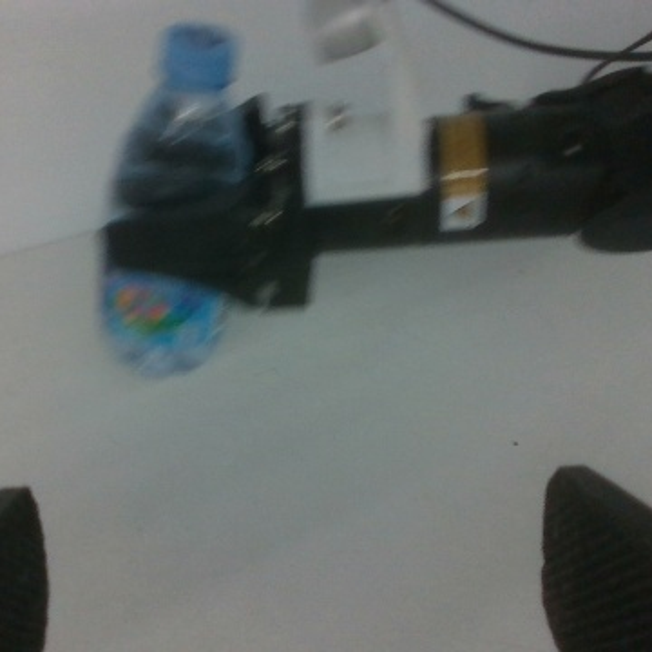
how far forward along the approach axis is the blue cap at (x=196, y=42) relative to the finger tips ~248 mm
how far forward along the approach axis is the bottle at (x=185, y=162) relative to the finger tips ~239 mm
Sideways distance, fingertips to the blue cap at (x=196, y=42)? 35 mm to the left
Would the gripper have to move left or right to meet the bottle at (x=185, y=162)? Left
